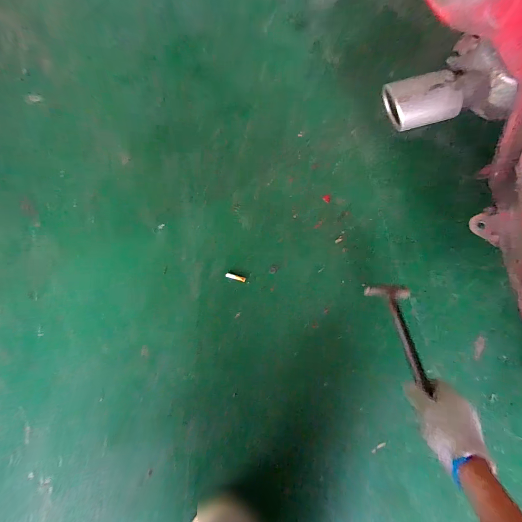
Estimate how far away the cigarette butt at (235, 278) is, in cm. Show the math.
Endpoints: (225, 274), (246, 280)
True size ~ 5.2 cm
Size in the image = sqrt((246 - 225)**2 + (280 - 274)**2) = 22 px
Focal length ~ 280 px
Distance = focal length * true size / size in the image = 280 * 5.2 / 22 = 66.2 cm
